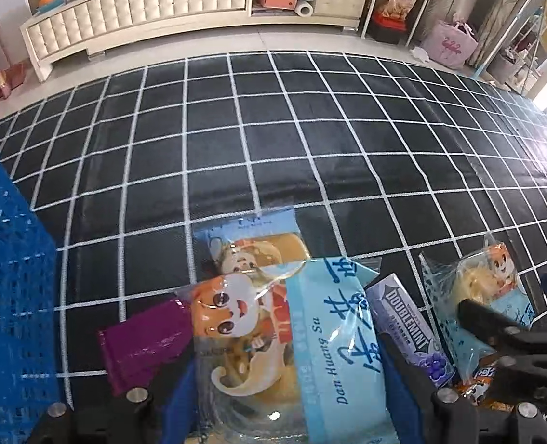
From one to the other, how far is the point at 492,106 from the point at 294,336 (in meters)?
0.48

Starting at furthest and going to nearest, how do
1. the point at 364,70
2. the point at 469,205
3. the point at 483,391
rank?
the point at 364,70
the point at 469,205
the point at 483,391

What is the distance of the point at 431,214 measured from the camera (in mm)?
222

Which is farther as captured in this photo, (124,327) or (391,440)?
(124,327)

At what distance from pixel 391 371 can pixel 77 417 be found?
0.10m

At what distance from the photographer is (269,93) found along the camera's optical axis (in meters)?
0.28

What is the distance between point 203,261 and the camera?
0.19 metres

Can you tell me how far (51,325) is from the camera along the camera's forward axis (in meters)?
0.15

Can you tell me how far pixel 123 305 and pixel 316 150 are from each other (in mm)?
189

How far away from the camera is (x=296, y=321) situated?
0.10 meters

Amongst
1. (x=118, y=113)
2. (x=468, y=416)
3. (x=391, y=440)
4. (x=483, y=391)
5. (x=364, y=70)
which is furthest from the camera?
(x=364, y=70)

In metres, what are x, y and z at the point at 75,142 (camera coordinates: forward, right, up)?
(0.238, -0.195, 0.084)

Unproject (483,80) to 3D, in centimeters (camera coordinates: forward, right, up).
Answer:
(127.9, 121.3, 89.9)

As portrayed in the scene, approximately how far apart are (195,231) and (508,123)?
1.524 feet

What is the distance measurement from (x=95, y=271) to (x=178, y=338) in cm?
8.1

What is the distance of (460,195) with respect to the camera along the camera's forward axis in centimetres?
23.7

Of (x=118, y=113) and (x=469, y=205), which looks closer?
(x=469, y=205)

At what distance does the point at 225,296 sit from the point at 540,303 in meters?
0.28

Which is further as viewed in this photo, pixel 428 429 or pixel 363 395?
pixel 363 395

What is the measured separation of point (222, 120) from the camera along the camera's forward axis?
0.26 meters

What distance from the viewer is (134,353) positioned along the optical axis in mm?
144

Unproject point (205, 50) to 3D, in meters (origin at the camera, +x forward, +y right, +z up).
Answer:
(1.115, -0.302, 0.757)

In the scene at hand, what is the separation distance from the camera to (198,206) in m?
0.21
